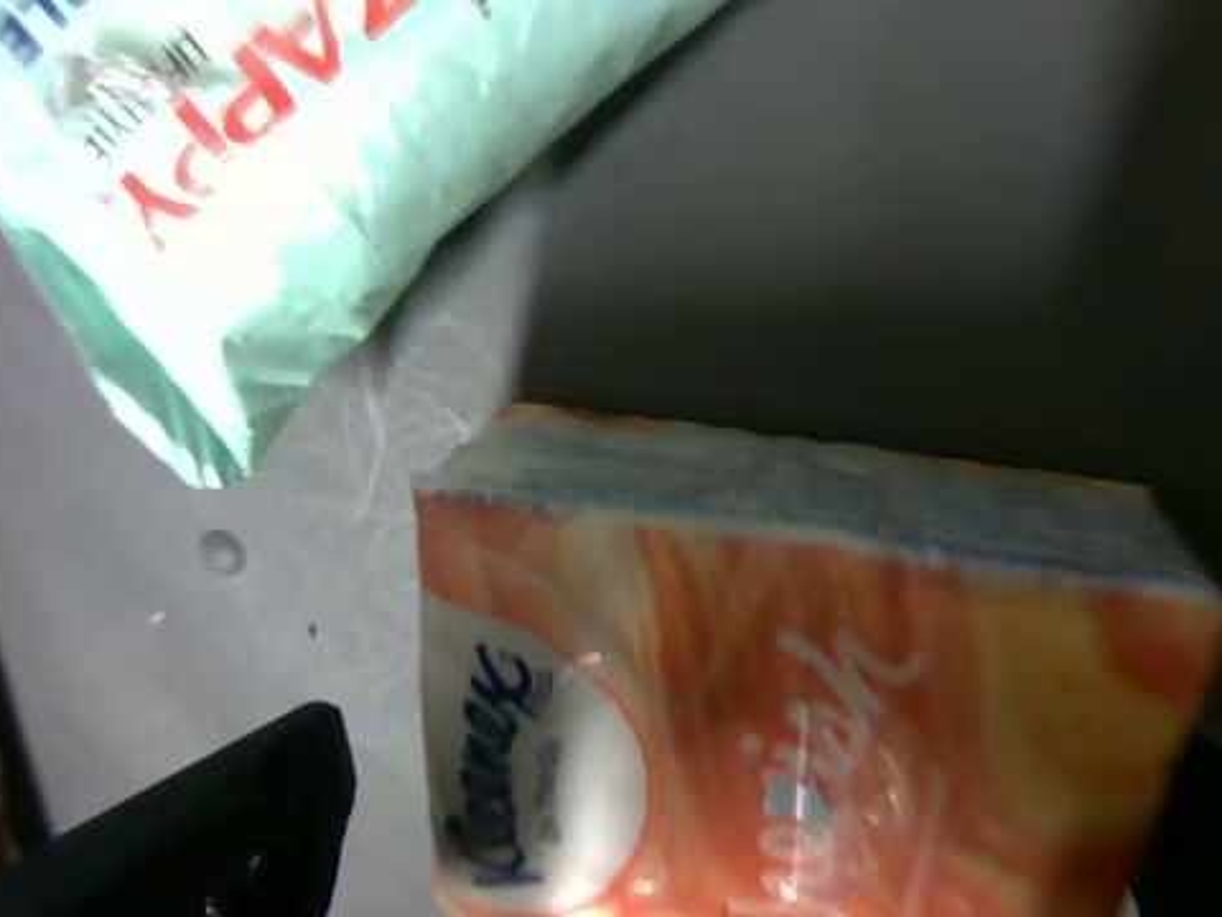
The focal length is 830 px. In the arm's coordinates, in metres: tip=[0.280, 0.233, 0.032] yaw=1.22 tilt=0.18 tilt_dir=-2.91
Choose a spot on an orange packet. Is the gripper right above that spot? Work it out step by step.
Orange packet: at (821, 666)
Where the gripper would land: (713, 752)
Gap right in the picture ≈ 0.011 m
Gap up in the picture ≈ 0.021 m
Picture right, in the arm's axes = (cos(yaw), sin(yaw)) = (cos(1.22), sin(1.22)) = (0.344, 0.939)
Picture up, in the arm's axes = (-sin(yaw), cos(yaw)) = (-0.939, 0.344)
Move = gap right × picture right + gap up × picture up = 0.011 × (0.344, 0.939) + 0.021 × (-0.939, 0.344) = (-0.016, 0.018) m
Target = tip + move = (0.280, 0.233) + (-0.016, 0.018) = (0.264, 0.251) m
Length of the move = √((-0.016)² + 0.018²) = 0.024 m
Lined up (within 0.02 m)? 0.024 ≥ 0.02, so no
